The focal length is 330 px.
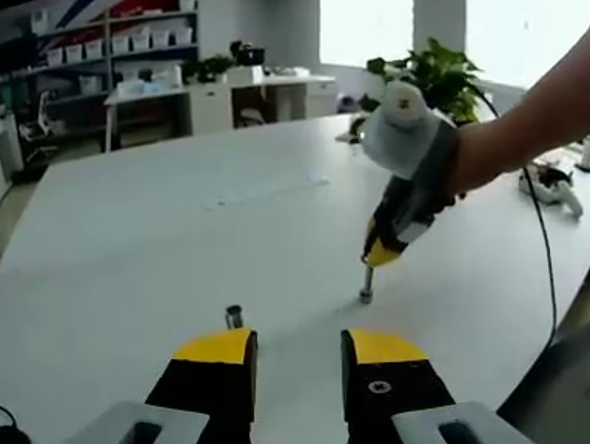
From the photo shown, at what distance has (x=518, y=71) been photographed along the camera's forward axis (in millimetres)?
1901

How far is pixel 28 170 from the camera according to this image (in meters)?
3.019

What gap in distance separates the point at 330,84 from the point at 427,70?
2.460 metres

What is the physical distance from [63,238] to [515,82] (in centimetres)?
283.8

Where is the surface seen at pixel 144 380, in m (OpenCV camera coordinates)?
(-0.161, 0.175, 0.297)

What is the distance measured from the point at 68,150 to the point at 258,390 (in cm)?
478.5

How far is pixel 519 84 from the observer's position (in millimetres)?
1926

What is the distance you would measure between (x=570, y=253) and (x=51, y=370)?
844 mm

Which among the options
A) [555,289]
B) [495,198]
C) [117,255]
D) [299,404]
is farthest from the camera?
[495,198]

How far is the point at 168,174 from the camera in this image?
32.10 inches

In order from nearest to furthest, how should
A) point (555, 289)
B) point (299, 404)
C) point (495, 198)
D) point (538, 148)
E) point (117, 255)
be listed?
point (538, 148)
point (299, 404)
point (555, 289)
point (117, 255)
point (495, 198)

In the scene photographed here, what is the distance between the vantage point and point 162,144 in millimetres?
1086

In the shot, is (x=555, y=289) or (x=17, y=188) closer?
(x=555, y=289)

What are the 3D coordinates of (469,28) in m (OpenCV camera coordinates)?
(1.503, -1.601, 2.131)

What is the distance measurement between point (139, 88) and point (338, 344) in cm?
328.9

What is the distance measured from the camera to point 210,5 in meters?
4.639

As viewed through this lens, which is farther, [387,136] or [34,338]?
[34,338]

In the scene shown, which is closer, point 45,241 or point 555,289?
point 555,289

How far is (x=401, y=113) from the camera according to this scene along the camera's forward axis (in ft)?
0.799

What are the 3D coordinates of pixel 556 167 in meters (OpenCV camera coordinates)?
(0.772, -0.136, 0.724)

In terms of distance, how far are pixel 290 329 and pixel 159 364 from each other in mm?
159

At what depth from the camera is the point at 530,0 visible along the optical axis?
152.6cm

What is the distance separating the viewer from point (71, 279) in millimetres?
429
